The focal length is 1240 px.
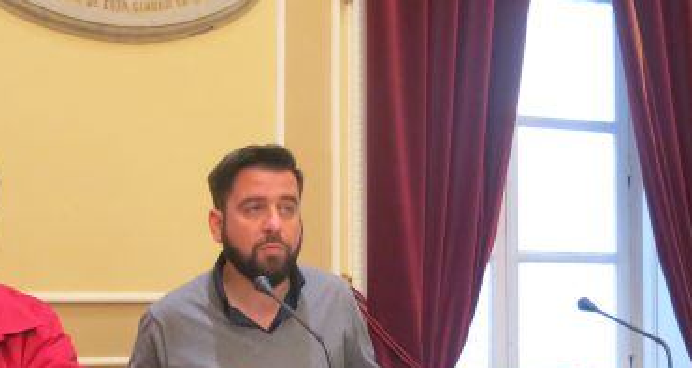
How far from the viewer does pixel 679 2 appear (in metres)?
4.04

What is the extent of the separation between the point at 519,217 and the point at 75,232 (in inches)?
61.5

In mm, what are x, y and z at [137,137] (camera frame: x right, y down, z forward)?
(-557, -125, 3312)

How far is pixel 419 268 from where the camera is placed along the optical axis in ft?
11.6

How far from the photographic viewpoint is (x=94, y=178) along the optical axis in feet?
10.7

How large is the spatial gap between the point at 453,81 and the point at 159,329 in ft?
4.69

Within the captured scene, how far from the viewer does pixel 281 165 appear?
2603 mm

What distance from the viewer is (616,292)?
14.1ft

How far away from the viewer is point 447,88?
11.9ft

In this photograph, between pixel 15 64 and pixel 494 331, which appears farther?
pixel 494 331

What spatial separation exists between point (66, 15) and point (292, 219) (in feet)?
3.29

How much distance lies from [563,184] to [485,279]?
0.46m

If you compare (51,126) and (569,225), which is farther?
(569,225)

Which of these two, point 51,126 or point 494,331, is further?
point 494,331

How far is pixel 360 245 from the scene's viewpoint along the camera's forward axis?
356 centimetres

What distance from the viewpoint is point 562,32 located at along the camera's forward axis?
14.0 feet

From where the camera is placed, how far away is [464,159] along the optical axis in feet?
12.0

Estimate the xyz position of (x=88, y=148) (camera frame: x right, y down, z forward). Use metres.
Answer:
(-0.68, -0.09, 3.26)

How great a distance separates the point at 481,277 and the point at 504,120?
0.48m

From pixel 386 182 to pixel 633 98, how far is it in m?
0.96

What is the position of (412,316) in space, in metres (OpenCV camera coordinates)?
(0.19, 0.38, 3.50)
